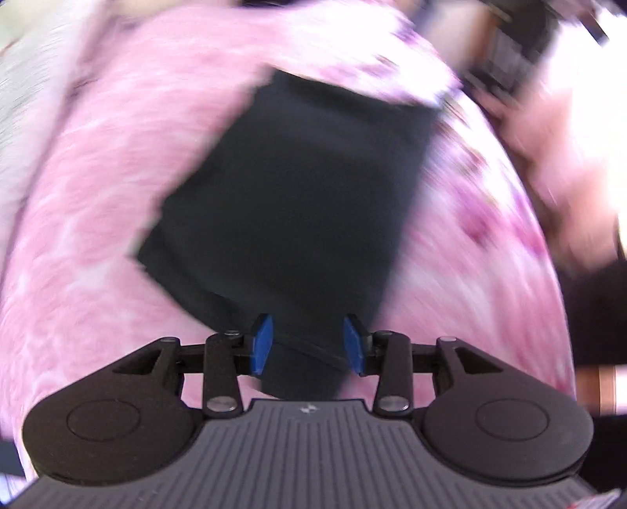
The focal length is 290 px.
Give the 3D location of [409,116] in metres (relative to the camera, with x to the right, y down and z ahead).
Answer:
(0.107, -0.139, 0.273)

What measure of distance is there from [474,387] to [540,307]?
18.7cm

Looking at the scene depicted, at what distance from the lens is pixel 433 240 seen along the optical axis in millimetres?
219

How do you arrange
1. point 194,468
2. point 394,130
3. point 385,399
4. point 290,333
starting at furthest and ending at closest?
point 394,130 > point 290,333 > point 385,399 > point 194,468

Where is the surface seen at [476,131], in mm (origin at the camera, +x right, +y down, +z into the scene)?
(183, -128, 262)

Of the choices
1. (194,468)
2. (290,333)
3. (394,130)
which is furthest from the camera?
(394,130)

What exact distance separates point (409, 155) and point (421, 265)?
0.352 feet

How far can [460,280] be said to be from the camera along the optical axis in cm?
20.1

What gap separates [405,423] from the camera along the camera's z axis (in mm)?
51

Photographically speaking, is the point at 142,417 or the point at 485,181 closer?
the point at 142,417

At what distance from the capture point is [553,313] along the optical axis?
0.17 m

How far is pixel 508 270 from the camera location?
0.20 m

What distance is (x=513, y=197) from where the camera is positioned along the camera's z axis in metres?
0.22

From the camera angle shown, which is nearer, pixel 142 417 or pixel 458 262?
pixel 142 417

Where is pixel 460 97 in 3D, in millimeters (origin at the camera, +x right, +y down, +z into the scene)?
(187, -186, 289)

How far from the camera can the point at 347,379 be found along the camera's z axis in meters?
0.17

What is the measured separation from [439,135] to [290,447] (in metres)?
0.30

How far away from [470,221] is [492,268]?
0.147 ft

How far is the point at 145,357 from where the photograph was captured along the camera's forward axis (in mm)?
80

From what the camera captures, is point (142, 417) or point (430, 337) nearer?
point (142, 417)

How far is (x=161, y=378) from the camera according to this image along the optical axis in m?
0.07

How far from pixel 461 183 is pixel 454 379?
0.723ft

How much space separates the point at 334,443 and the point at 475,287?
0.19 metres
